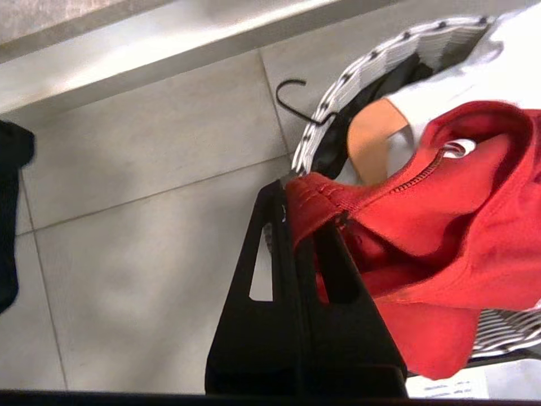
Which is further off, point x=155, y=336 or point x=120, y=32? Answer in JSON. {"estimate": "point x=155, y=336"}
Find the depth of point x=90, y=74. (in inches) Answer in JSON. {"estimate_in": 27.5}
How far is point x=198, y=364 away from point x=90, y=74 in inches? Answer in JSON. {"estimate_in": 24.3}
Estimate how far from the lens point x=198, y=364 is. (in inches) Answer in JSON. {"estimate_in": 28.8}
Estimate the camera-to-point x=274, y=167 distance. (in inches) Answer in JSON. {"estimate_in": 29.1}
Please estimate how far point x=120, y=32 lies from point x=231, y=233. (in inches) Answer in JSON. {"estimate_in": 16.5}
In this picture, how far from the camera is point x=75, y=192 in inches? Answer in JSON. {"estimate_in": 30.1}
